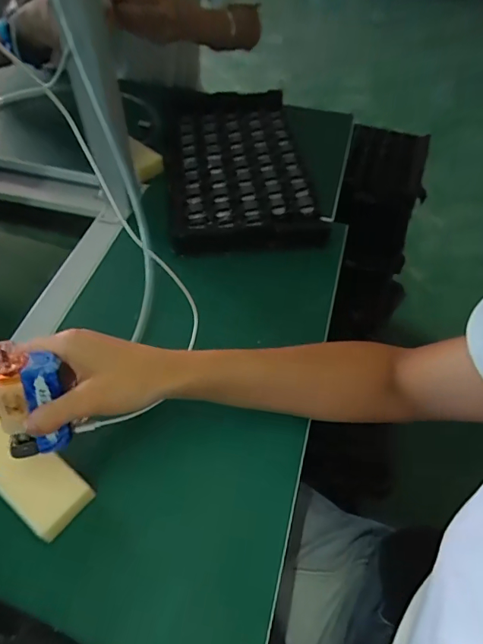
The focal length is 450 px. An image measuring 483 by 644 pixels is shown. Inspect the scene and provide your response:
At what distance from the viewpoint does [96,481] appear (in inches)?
15.98

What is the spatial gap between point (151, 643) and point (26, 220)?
60.2 cm

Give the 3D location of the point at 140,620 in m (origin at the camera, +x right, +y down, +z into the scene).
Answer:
(-0.083, 0.245, 0.368)

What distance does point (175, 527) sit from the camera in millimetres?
404

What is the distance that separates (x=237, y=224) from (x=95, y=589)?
42.0cm

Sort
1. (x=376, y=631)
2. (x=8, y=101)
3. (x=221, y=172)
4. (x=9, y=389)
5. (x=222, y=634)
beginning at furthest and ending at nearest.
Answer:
1. (x=8, y=101)
2. (x=221, y=172)
3. (x=376, y=631)
4. (x=222, y=634)
5. (x=9, y=389)

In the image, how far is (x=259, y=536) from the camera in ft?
1.340

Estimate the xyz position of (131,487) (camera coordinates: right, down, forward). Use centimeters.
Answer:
(-10.0, 15.1, 40.9)

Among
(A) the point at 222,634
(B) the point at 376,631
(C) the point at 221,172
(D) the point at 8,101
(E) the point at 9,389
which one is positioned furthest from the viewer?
(D) the point at 8,101

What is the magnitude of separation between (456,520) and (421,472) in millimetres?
437

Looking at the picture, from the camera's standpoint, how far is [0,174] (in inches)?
28.99

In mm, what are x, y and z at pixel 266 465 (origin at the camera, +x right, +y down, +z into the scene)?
(23, 136, 425)

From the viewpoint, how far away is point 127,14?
0.624 meters

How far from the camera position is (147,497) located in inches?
16.10

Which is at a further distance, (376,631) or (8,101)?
(8,101)

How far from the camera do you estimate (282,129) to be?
2.387 ft

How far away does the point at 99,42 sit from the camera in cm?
47.3

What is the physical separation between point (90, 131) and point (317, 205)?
302mm

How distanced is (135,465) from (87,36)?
42.3 cm

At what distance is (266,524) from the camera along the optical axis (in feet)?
1.354

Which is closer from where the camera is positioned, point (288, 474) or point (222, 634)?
point (222, 634)

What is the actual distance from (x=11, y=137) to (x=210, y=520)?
74.5 centimetres
